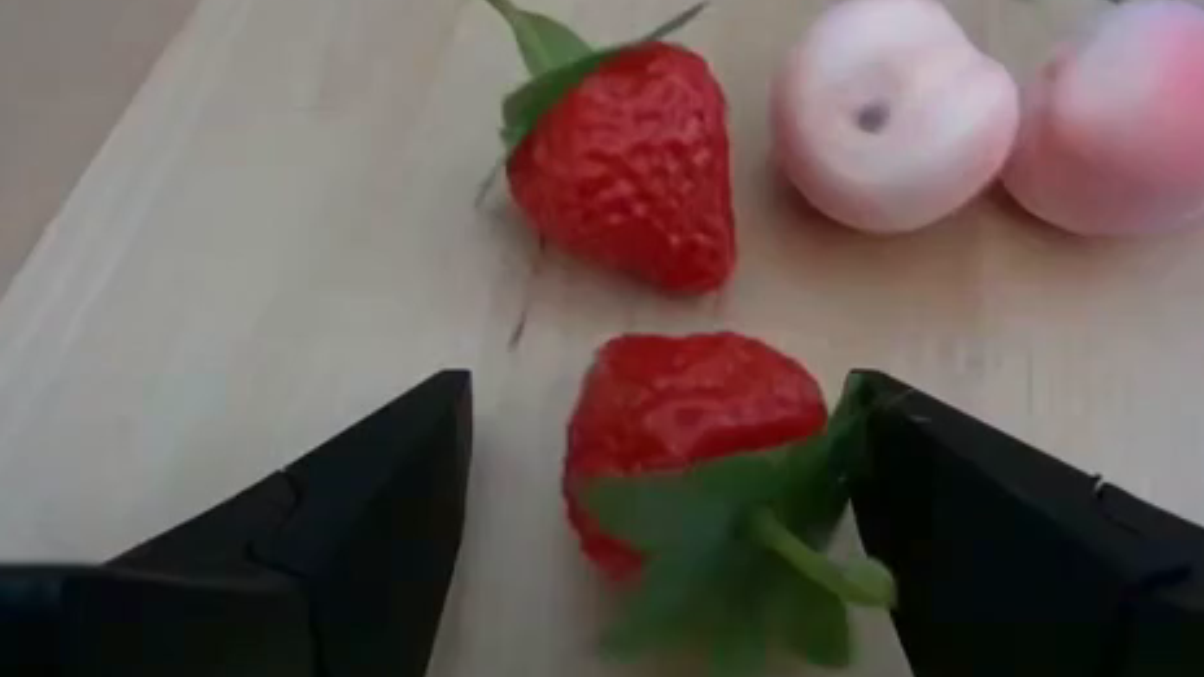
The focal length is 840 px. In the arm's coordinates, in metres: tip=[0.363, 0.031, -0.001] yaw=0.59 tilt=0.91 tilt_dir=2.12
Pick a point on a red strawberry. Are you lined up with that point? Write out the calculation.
Red strawberry: at (686, 429)
Where the gripper would land if lowered vertically: (642, 414)
Error right in the picture ≈ 0.002 m
Error up in the picture ≈ -0.010 m
Picture right, in the arm's axes = (cos(yaw), sin(yaw)) = (cos(0.59), sin(0.59)) = (0.831, 0.556)
Picture up, in the arm's axes = (-sin(yaw), cos(yaw)) = (-0.556, 0.831)
Move = error right · picture right + error up · picture up = 0.002 · (0.831, 0.556) + (-0.010) · (-0.556, 0.831) = (0.007, -0.007) m
Goal = tip + move = (0.363, 0.031) + (0.007, -0.007) = (0.370, 0.024) m
Distance to move = √(0.007² + (-0.007)²) = 0.010 m
Lined up (within 0.02 m)? 0.010 < 0.02, so yes
